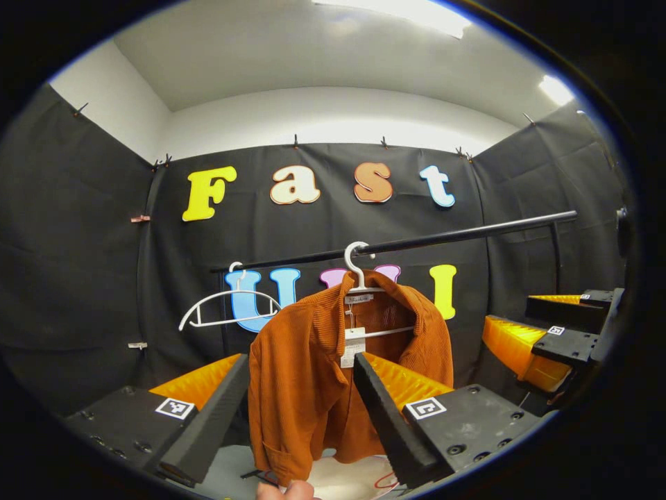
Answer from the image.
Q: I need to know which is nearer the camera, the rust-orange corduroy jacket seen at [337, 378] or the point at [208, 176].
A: the rust-orange corduroy jacket seen at [337, 378]
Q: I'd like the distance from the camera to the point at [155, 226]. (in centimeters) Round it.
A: 87 cm
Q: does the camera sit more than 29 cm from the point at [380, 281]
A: yes
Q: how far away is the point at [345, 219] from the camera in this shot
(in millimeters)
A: 1009 mm
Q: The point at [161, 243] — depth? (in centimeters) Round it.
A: 86 cm
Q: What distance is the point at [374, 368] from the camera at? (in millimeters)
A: 120 mm
